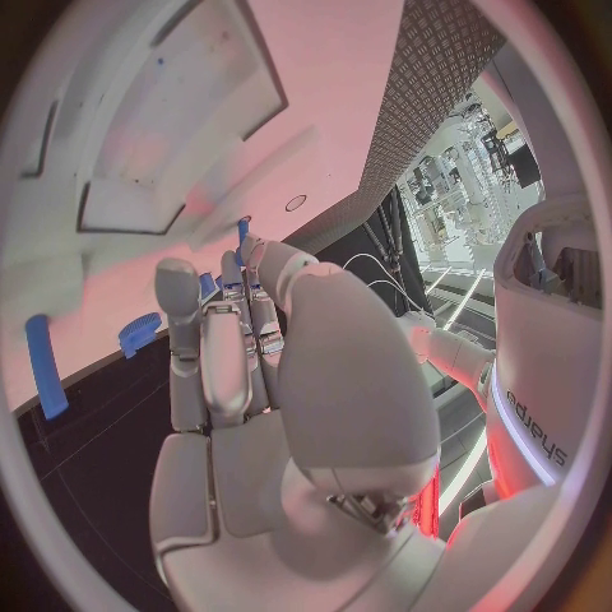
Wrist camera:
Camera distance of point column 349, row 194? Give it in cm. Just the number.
22.6
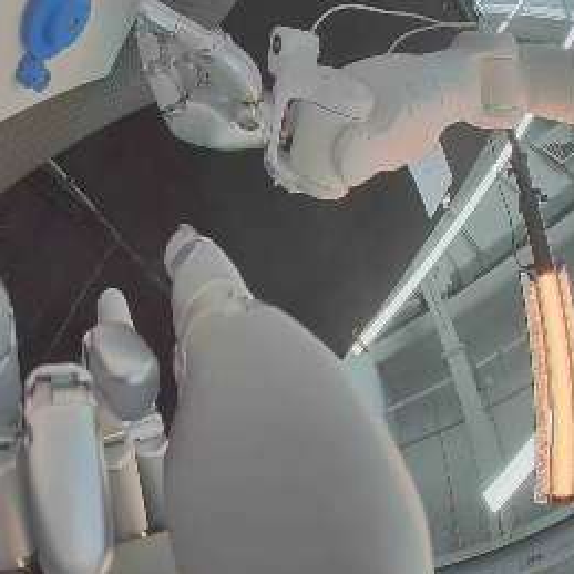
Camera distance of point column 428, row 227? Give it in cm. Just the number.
121.3
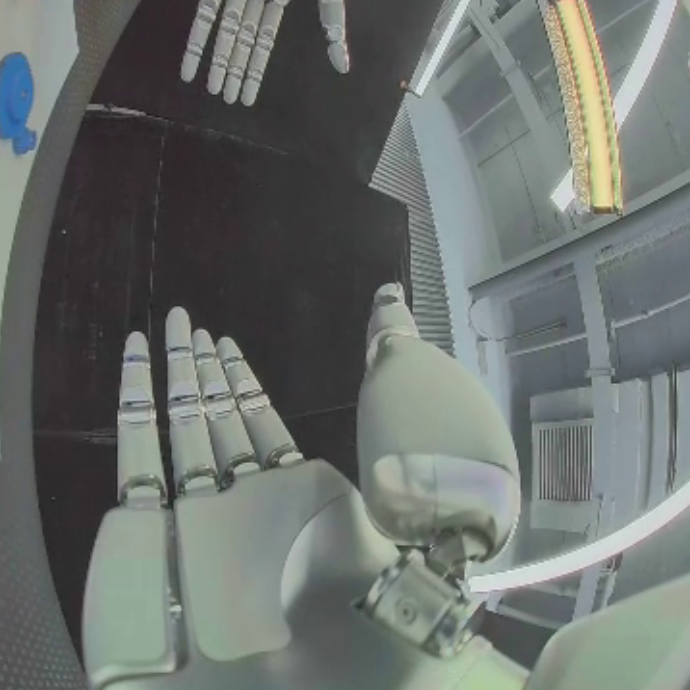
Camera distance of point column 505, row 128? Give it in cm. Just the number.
196.2
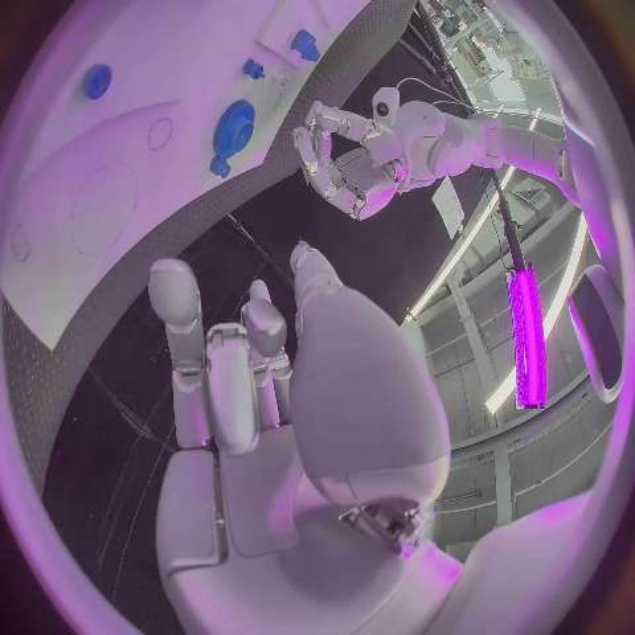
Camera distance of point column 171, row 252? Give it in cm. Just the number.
20.2
